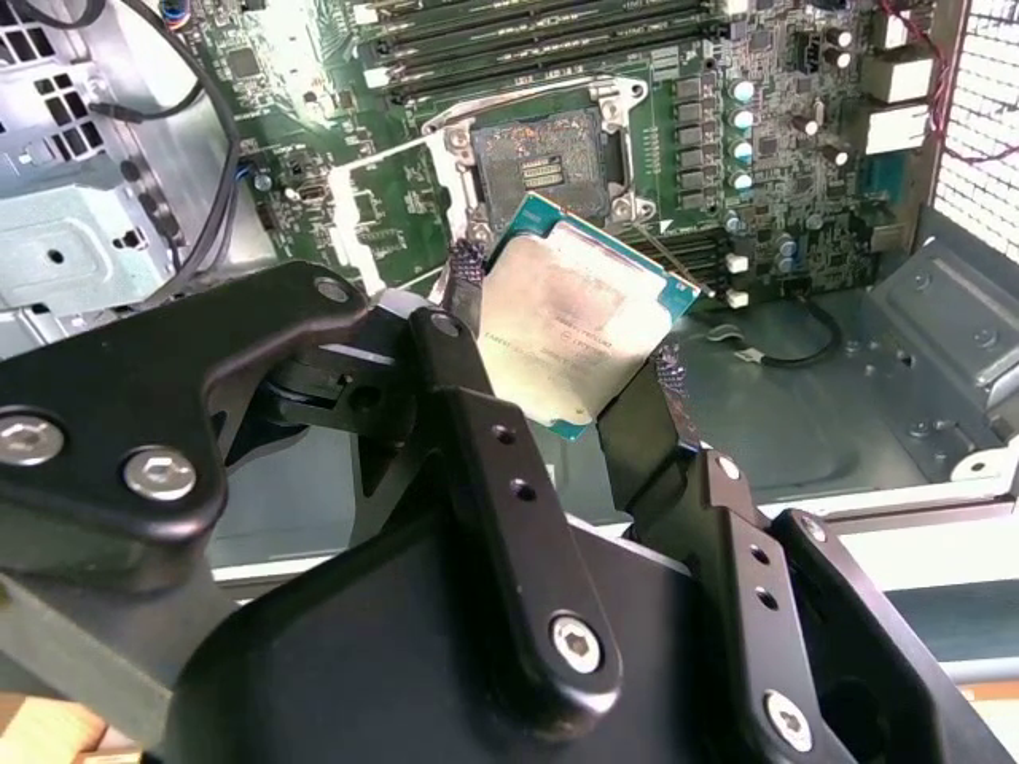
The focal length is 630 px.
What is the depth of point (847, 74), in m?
0.271
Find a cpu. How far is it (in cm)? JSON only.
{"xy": [573, 327], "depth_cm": 14.2}
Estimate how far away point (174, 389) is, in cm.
7.2
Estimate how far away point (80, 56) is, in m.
0.289
